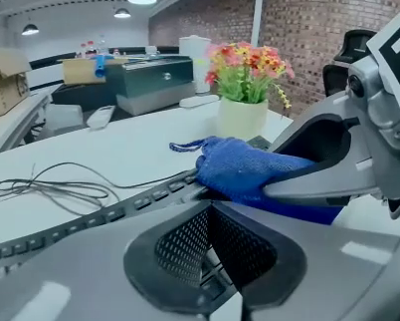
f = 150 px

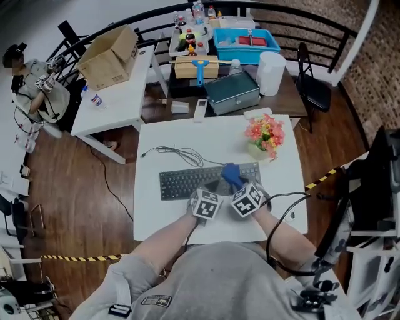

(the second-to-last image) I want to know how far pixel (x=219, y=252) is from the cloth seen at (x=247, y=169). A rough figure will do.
0.07 meters
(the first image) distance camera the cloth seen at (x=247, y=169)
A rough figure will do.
0.13 meters
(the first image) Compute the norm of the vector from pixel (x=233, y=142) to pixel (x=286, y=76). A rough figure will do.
2.11 meters
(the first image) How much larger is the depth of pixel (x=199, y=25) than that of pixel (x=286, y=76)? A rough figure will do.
0.81 meters
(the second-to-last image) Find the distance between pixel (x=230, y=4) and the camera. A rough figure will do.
1.65 meters
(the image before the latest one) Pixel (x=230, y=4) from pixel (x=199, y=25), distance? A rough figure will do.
0.96 meters
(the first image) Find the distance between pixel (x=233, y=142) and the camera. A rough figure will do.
0.14 meters
